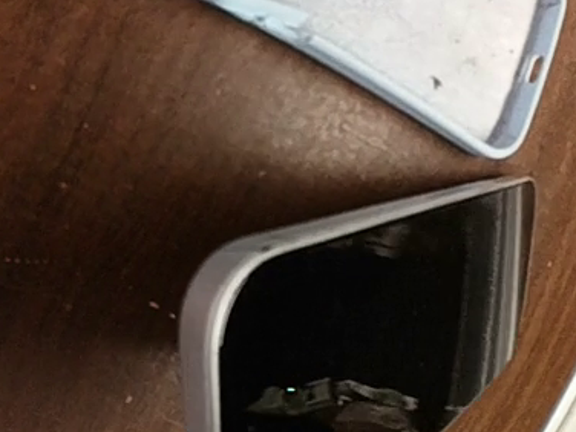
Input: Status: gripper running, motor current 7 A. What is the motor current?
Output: The motor current is 7 A.
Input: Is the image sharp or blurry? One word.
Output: Blurry
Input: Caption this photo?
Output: A phone with a dark screen lies near a pale blue case on a brown wooden surface.
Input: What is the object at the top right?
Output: A pale blue phone case
Input: Given the point at 172,181 and the silver-edged phone at 373,305, return the one farther from the camera.
Output: point at 172,181
